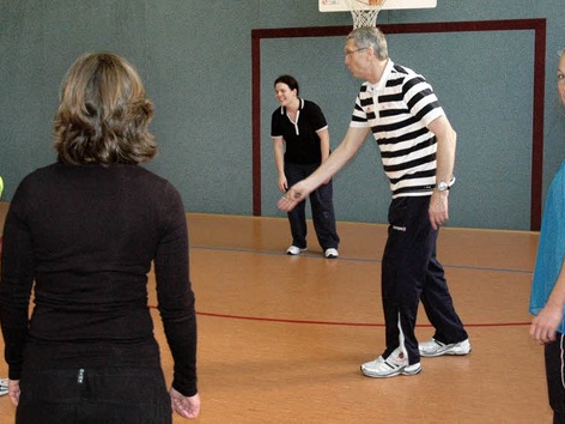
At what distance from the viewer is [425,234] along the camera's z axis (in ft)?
12.4

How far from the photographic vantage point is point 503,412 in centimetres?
348

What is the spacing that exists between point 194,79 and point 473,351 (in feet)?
18.8

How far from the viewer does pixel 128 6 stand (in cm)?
939

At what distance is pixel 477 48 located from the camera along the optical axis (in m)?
8.08

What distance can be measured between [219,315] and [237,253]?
2.04 meters

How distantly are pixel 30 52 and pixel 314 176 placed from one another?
23.3 feet

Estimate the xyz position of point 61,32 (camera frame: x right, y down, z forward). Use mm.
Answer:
(-2619, -2123, 9760)

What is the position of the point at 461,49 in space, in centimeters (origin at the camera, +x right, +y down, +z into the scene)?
(174, -158, 814)

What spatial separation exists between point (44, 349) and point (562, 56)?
152cm

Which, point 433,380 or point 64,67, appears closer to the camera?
point 433,380

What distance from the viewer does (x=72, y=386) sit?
66.5 inches

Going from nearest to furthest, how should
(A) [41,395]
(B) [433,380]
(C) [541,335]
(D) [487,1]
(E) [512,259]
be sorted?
(A) [41,395] → (C) [541,335] → (B) [433,380] → (E) [512,259] → (D) [487,1]

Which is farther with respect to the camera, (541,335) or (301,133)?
(301,133)

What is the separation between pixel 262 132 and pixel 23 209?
7.34 meters

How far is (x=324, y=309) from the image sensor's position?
5142 millimetres

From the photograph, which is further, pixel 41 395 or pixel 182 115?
pixel 182 115

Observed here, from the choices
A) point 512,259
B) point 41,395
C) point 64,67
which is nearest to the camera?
point 41,395

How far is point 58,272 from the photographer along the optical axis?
1727mm

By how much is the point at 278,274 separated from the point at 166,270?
4.40 metres

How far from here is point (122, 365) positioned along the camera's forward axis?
67.5 inches

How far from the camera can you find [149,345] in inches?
69.7

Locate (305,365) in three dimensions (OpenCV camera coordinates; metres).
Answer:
(0.11, 0.76, 4.10)
